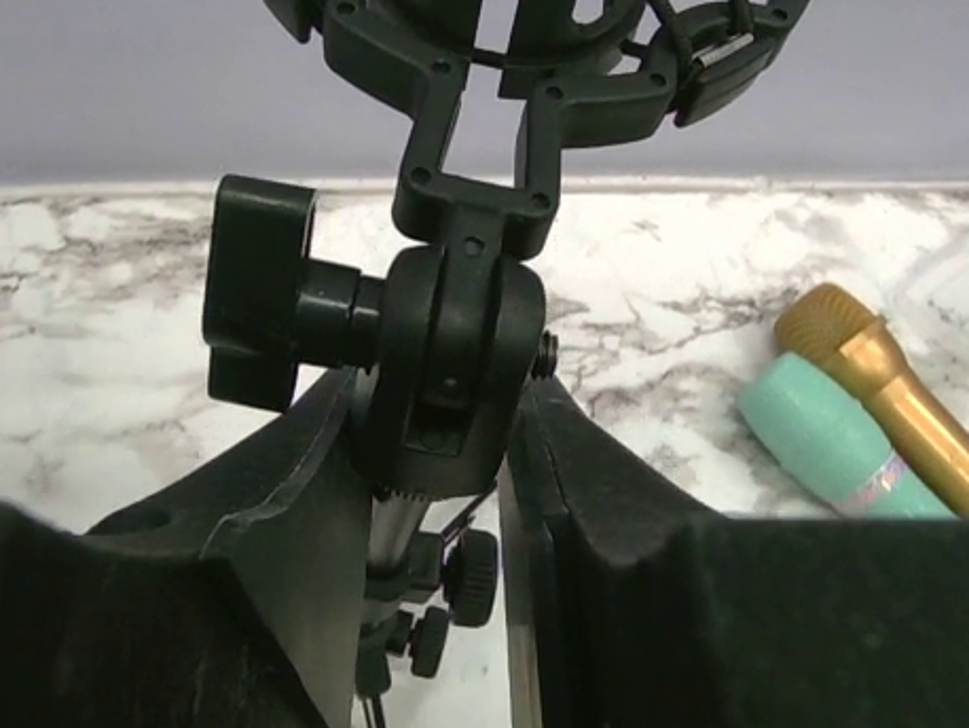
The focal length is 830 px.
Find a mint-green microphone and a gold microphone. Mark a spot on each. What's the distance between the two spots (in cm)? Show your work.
Mint-green microphone: at (807, 420), depth ≈ 36.5 cm
Gold microphone: at (826, 329), depth ≈ 39.0 cm
Offset in the image plane ≈ 4.3 cm
Depth offset = 39.0 - 36.5 = 2.5 cm
Straight-line distance = √(offset in the image plane² + depth offset²) = √(4.3² + 2.5²) = 5.0 cm
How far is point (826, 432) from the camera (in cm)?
36.2
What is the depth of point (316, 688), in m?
0.087
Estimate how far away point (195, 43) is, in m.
0.351
